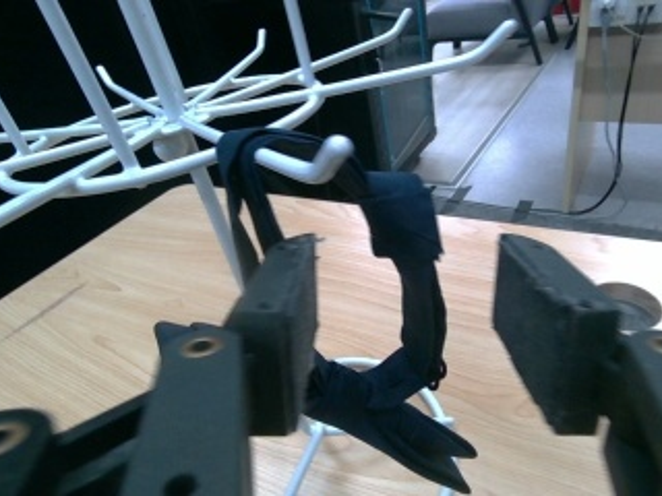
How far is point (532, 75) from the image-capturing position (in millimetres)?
2511

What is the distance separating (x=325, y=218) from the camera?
47.9 cm

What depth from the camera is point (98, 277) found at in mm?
481

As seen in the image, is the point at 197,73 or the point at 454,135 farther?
the point at 454,135

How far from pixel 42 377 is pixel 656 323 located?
45.5 cm

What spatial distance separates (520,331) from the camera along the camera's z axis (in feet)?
0.28

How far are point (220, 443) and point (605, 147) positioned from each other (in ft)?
6.37

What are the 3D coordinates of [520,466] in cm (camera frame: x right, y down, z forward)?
(10.0, 11.5, 22.8)

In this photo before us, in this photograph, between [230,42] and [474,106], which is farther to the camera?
[474,106]

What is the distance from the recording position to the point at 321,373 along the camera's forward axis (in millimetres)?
149

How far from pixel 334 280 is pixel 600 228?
50.01 inches

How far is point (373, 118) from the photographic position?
57.34 inches

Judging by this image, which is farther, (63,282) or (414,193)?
(63,282)

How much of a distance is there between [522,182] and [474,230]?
1365 mm

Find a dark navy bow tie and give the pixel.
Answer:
(404, 222)

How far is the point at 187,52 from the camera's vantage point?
1.29m

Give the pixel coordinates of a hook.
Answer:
(325,164)

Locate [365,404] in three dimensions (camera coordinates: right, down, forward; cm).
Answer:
(1.2, 5.3, 15.2)

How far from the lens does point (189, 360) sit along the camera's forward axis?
0.218ft
